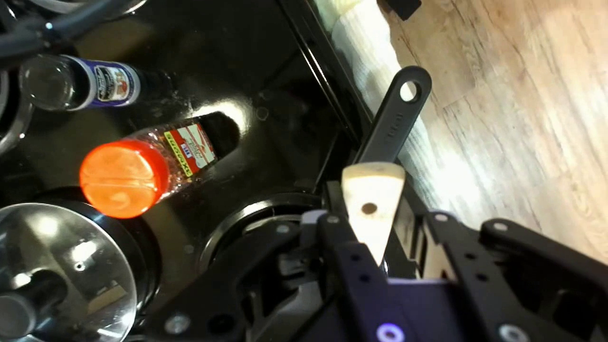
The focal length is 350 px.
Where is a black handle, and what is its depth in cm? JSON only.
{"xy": [392, 123], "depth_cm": 27.9}
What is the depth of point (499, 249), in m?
0.12
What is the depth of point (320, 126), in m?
0.39
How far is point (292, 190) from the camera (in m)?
0.41
